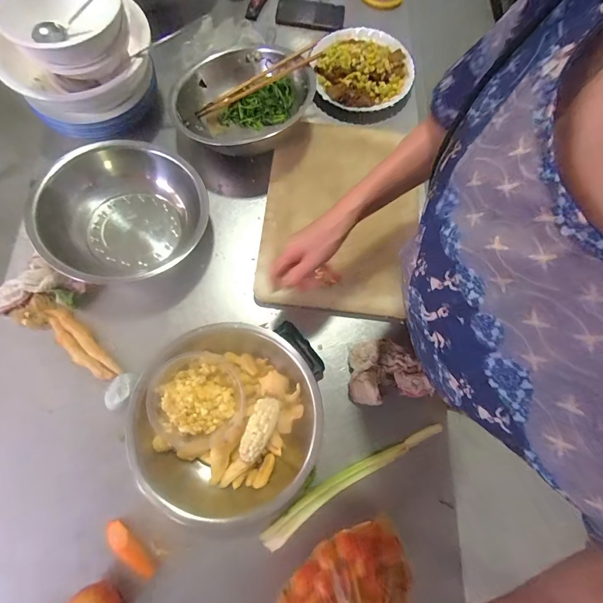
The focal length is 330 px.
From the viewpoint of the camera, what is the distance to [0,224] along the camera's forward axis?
1618 millimetres

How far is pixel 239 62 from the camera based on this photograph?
2.230ft

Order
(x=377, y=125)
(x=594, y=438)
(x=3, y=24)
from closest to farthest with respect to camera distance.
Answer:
(x=594, y=438)
(x=3, y=24)
(x=377, y=125)

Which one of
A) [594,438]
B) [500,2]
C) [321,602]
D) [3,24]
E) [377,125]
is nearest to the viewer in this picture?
[594,438]

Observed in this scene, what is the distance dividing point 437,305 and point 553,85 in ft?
0.510

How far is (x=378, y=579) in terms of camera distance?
0.356 m

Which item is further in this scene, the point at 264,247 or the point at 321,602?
the point at 264,247

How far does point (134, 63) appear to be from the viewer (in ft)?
1.920

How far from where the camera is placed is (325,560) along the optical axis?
373 millimetres

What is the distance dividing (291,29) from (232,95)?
26.9cm

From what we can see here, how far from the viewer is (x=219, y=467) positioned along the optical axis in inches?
19.48

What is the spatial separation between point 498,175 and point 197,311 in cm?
51.5

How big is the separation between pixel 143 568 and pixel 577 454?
0.567m

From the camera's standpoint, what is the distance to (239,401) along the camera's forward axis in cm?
52.0

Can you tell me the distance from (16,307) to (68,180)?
0.790ft

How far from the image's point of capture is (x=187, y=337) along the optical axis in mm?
511

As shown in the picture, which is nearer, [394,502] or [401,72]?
[394,502]

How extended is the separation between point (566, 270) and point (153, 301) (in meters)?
0.607

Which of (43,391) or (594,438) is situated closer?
(594,438)

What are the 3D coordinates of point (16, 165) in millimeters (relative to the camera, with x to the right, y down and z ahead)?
(-1463, -697, 1683)

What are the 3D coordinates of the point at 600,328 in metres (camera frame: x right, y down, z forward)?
(0.163, 0.015, 0.179)

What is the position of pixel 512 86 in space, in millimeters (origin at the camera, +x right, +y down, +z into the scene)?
(142, -145, 221)

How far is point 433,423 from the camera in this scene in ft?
1.821
